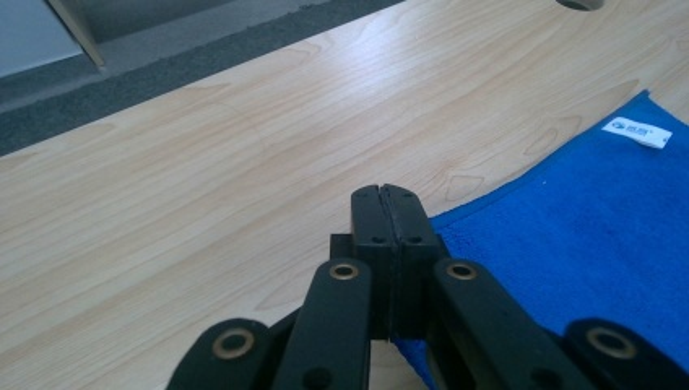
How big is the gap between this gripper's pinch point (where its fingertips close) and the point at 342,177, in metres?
0.11

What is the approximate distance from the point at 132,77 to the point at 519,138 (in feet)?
4.08

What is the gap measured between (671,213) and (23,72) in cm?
148.0

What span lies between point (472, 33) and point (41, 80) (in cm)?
132.3

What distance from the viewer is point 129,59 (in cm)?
117.3

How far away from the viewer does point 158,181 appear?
8.75 inches

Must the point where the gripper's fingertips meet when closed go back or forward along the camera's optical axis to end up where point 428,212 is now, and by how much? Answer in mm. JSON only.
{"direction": "forward", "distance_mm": 98}

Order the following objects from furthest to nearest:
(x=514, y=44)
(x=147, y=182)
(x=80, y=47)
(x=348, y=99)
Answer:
(x=80, y=47) → (x=514, y=44) → (x=348, y=99) → (x=147, y=182)

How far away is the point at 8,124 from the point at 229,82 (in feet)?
3.81

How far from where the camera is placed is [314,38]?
301mm

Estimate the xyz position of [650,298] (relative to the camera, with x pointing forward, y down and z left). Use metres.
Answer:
(0.181, 0.053, -0.158)

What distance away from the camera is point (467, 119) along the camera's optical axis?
252mm

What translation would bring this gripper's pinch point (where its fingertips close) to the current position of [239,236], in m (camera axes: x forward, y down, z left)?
(0.089, 0.016, 0.070)

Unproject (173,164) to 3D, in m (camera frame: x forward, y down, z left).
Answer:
(0.229, -0.020, 0.112)

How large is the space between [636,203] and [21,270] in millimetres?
354

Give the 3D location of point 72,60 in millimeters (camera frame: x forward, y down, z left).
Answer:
(1097, -421, 857)

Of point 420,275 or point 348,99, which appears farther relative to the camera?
point 348,99

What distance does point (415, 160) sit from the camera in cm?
23.3

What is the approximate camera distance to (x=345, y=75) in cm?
27.6

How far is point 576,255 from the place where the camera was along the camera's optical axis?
193mm

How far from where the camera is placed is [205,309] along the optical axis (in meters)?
0.18

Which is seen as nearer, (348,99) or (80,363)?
(80,363)

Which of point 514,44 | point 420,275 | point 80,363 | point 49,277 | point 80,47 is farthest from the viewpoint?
point 80,47

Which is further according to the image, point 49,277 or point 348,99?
point 348,99

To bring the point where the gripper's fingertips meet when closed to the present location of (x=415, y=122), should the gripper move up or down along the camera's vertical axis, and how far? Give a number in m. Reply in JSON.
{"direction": "up", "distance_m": 0.059}

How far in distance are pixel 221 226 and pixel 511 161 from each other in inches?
7.40

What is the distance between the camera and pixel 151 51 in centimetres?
119.7
